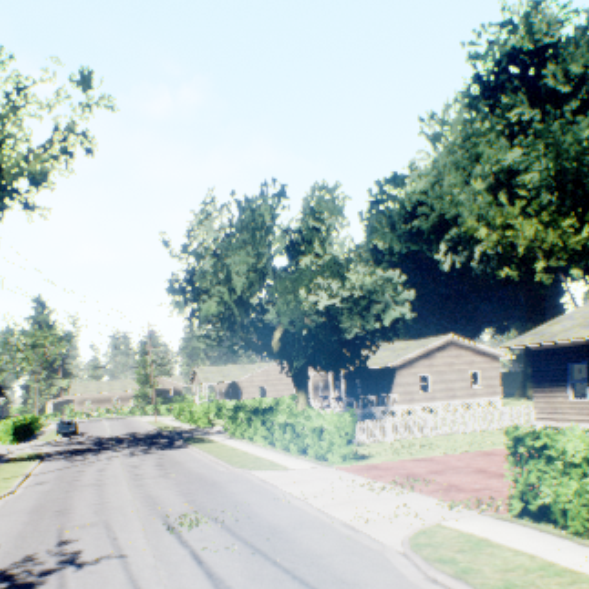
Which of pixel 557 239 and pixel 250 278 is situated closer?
pixel 250 278

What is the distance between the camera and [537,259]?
180 ft

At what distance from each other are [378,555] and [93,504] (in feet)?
36.7

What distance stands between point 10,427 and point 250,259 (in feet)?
102

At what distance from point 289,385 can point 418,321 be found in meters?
19.6

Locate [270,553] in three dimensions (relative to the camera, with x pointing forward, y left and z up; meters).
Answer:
(11.37, 0.49, -5.41)

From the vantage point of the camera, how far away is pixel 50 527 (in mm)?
14982

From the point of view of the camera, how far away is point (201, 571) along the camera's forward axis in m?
10.4

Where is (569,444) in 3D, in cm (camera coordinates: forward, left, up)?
(1159, -551, -305)

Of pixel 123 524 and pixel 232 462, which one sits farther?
pixel 232 462

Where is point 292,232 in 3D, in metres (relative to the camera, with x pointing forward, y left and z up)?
(33.77, 0.17, 3.15)

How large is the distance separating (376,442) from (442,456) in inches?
271

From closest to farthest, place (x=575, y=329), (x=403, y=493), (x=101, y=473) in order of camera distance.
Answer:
(x=403, y=493) < (x=575, y=329) < (x=101, y=473)

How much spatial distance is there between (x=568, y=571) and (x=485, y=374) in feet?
146

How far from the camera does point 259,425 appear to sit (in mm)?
34621

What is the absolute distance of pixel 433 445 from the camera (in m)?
28.0

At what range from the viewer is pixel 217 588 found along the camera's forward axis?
947cm

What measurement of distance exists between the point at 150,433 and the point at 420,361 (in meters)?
24.6

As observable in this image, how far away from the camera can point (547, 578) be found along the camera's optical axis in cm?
884

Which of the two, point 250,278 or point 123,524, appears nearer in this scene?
point 123,524

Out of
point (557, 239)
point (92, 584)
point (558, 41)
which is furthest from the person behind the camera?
point (558, 41)

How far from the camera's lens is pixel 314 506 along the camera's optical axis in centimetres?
1569

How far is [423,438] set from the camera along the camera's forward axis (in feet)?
103
